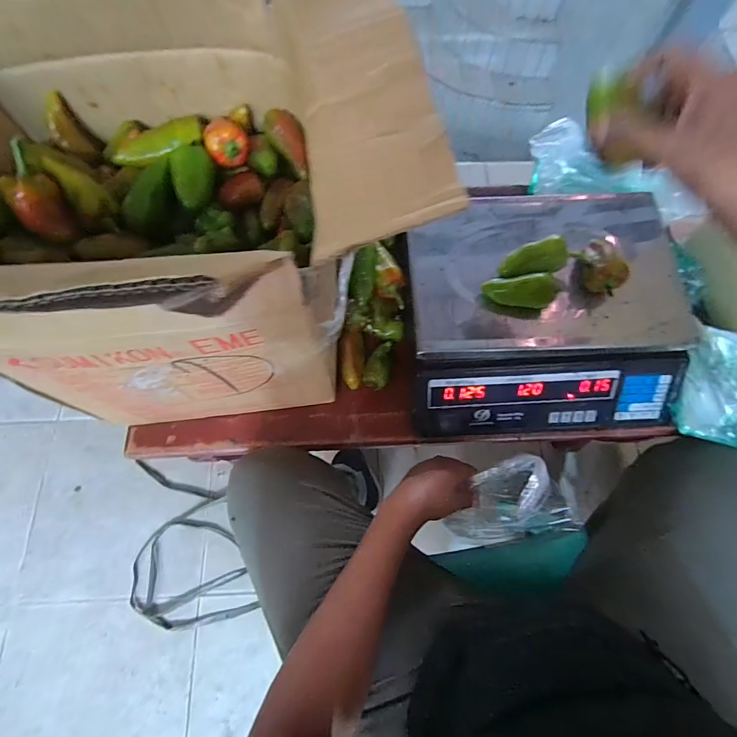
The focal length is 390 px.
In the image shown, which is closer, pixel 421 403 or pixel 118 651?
pixel 421 403

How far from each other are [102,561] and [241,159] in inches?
36.96

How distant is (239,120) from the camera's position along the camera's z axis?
1.463ft

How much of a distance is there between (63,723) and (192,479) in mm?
503

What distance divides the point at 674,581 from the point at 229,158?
675 millimetres

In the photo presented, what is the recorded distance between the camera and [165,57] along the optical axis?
0.41m

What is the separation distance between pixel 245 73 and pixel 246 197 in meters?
0.13

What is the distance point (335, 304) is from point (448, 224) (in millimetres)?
212

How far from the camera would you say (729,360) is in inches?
19.15

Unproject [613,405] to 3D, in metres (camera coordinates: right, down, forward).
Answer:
(0.316, 0.048, 0.501)

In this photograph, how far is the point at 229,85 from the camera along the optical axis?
1.453ft

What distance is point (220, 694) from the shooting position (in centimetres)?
77.0

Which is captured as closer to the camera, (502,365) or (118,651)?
(502,365)

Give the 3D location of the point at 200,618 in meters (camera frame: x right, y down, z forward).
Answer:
(-0.354, 0.527, 0.818)

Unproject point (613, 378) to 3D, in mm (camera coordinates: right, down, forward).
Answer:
(306, 12, 485)

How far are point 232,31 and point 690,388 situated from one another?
2.189ft

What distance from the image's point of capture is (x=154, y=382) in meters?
0.37

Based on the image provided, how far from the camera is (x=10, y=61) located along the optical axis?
39.2cm

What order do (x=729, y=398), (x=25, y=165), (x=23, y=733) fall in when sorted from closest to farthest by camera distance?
(x=25, y=165) < (x=729, y=398) < (x=23, y=733)

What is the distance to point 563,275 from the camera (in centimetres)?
50.4

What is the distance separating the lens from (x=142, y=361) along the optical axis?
329 mm

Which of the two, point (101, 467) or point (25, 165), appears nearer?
point (25, 165)

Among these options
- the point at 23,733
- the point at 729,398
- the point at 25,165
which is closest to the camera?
the point at 25,165
